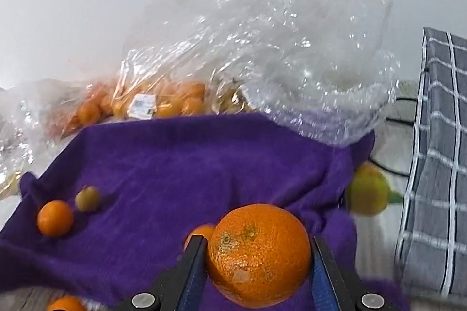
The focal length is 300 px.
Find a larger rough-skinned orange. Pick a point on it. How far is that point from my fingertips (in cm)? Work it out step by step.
Where the fingertips would meet: pixel (260, 251), depth ≈ 12.9 cm
Larger rough-skinned orange: pixel (258, 258), depth ≈ 10.0 cm
Ahead = object depth − fingertip depth = 10.0 − 12.9 = -2.9 cm
Right of the fingertips ≈ -0.1 cm
Down from the fingertips ≈ -0.6 cm
Total distance = √(ahead² + right² + down²) = √((-2.9)² + (-0.1)² + (-0.6)²) = 3.0 cm
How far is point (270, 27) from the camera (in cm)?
32.4
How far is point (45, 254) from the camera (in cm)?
23.5
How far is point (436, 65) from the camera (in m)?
0.27
